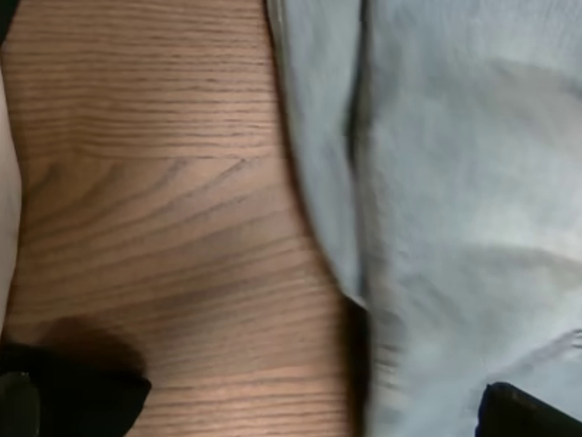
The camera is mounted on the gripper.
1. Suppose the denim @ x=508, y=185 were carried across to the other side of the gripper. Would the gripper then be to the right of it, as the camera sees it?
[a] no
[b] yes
b
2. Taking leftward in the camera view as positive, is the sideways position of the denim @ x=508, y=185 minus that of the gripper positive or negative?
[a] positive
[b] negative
b
